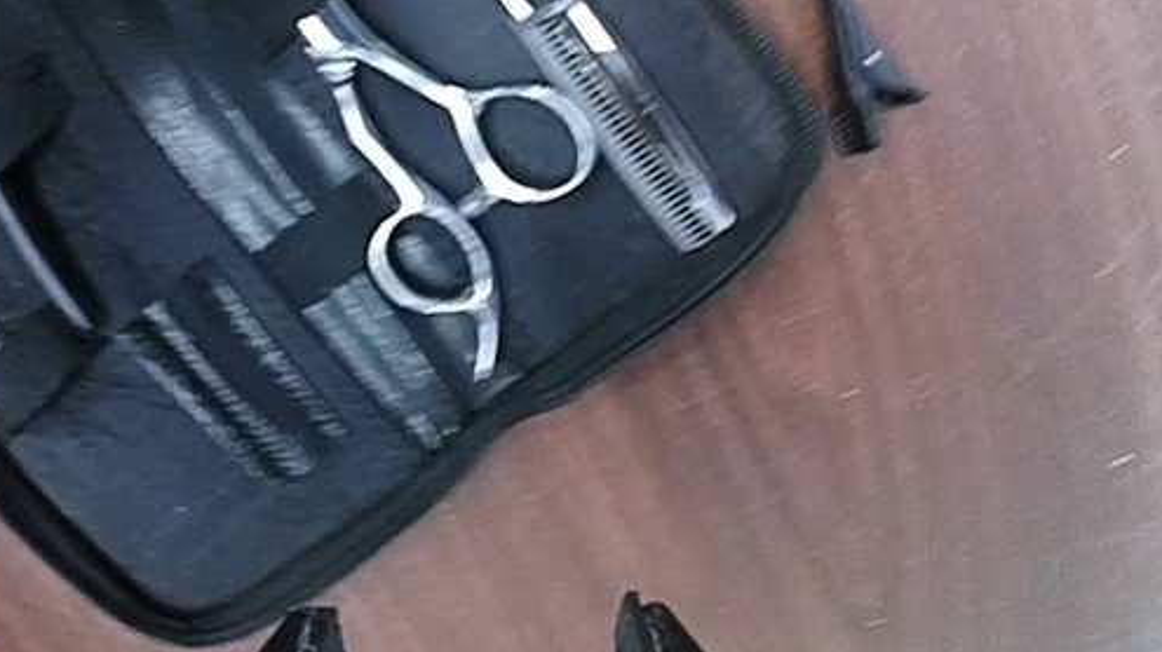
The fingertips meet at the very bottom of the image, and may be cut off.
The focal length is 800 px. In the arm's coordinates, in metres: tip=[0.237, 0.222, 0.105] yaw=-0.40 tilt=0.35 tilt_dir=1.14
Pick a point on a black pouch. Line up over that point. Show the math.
Black pouch: at (92, 186)
Where the gripper would land: (474, 428)
Gap right in the image ≈ -0.089 m
Gap up in the image ≈ 0.059 m
Image right, in the arm's axes = (cos(yaw), sin(yaw)) = (cos(-0.40), sin(-0.40)) = (0.921, -0.389)
Image up, in the arm's axes = (-sin(yaw), cos(yaw)) = (0.389, 0.921)
Move = gap right · image right + gap up · image up = -0.089 · (0.921, -0.389) + 0.059 · (0.389, 0.921) = (-0.059, 0.089) m
Goal = tip + move = (0.237, 0.222) + (-0.059, 0.089) = (0.178, 0.311) m
Length of the move = √((-0.059)² + 0.089²) = 0.107 m
Lined up before the move (within 0.02 m)? 0.107 ≥ 0.02, so no
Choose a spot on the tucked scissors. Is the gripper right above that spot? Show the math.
Tucked scissors: at (339, 36)
Where the gripper would land: (474, 428)
Gap right in the image ≈ -0.028 m
Gap up in the image ≈ 0.090 m
Image right, in the arm's axes = (cos(yaw), sin(yaw)) = (cos(-0.40), sin(-0.40)) = (0.921, -0.389)
Image up, in the arm's axes = (-sin(yaw), cos(yaw)) = (0.389, 0.921)
Move = gap right · image right + gap up · image up = -0.028 · (0.921, -0.389) + 0.090 · (0.389, 0.921) = (0.009, 0.094) m
Goal = tip + move = (0.237, 0.222) + (0.009, 0.094) = (0.246, 0.316) m
Length of the move = √(0.009² + 0.094²) = 0.094 m
Lined up (within 0.02 m)? 0.094 ≥ 0.02, so no
